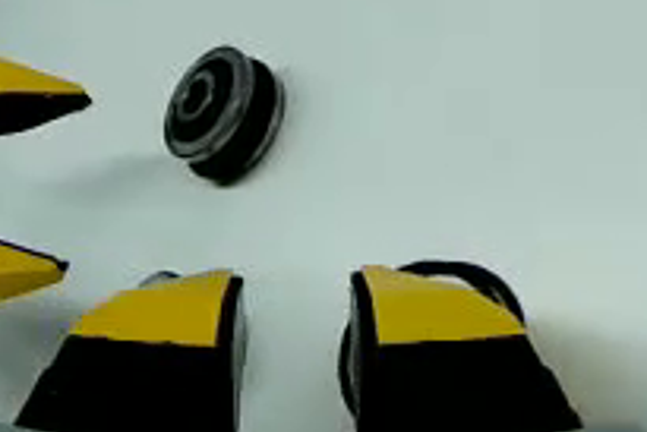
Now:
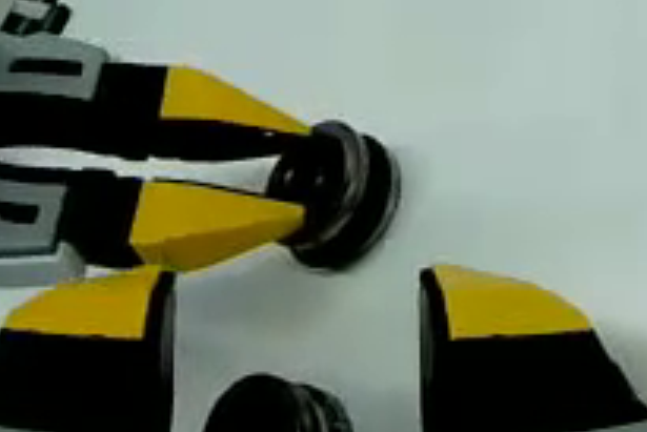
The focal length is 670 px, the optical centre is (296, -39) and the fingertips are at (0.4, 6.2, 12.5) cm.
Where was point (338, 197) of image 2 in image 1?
[226, 110]
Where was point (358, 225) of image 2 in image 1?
[244, 137]
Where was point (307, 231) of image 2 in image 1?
[202, 143]
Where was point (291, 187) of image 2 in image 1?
[186, 106]
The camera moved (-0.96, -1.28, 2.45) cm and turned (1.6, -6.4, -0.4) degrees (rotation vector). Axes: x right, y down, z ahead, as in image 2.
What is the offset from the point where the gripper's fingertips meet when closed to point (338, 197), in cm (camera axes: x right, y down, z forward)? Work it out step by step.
Same point in image 1: (226, 110)
Lens distortion: too large to triangulate
Depth by eye ≈ 17.7 cm
Right of the camera ≈ 1.2 cm
Down from the camera ≈ 6.5 cm
Offset = (right, down, depth) - fingertips = (1.2, 6.5, 17.7) - (0.4, 6.2, 12.5) = (0.8, 0.3, 5.2) cm
Would closing now pinch that exact spot? no
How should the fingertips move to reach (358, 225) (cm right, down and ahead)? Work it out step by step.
Same point in image 1: (244, 137)
Lens distortion: too large to triangulate
Depth by eye ≈ 17.6 cm
Right of the camera ≈ 1.7 cm
Down from the camera ≈ 7.4 cm
Offset = (right, down, depth) - fingertips = (1.7, 7.4, 17.6) - (0.4, 6.2, 12.5) = (1.3, 1.2, 5.1) cm
Would closing now pinch that exact spot? no
